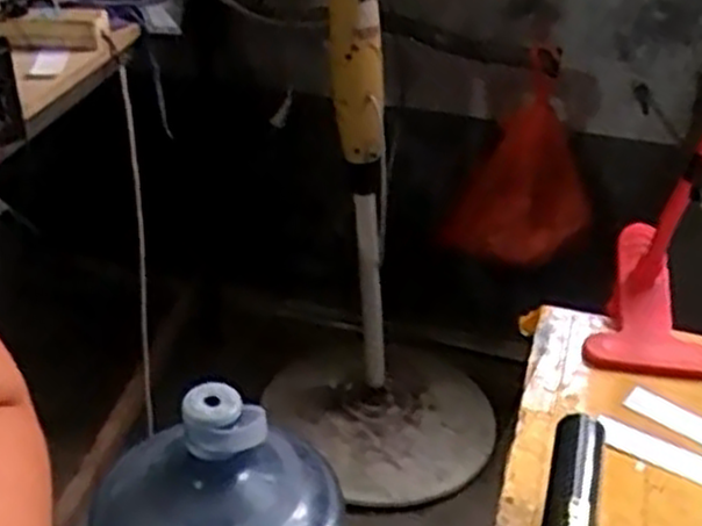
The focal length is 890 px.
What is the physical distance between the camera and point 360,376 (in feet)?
4.944

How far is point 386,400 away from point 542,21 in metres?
0.651

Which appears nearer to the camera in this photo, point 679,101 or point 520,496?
point 520,496

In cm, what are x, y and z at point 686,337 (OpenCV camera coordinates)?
(19.7, 4.4, 52.9)

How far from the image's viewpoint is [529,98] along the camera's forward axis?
1416mm

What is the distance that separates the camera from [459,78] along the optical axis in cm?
146.8

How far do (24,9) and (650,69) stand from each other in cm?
92.5

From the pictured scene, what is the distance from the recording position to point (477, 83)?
1.462 m

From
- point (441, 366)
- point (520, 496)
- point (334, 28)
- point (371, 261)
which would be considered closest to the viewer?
point (520, 496)

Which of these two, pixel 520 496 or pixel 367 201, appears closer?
pixel 520 496

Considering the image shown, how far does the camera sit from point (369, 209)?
1330 mm

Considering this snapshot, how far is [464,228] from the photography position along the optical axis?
4.925ft

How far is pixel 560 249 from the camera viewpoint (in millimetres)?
1430

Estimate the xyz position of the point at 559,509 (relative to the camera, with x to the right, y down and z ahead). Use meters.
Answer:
(0.084, 0.099, 0.360)

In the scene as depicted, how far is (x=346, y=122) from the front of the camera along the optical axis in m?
1.247

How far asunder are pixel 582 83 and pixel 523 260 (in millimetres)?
318

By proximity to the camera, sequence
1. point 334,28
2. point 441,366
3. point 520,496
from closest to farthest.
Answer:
point 520,496 → point 334,28 → point 441,366

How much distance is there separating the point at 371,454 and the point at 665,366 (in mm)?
919

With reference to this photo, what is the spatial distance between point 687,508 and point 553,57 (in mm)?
1034

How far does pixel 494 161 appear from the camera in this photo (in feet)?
4.905

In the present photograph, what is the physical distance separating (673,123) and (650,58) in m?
0.108

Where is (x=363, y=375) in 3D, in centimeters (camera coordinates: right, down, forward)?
(2.1, 19.1, 150.9)

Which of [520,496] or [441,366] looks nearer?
[520,496]
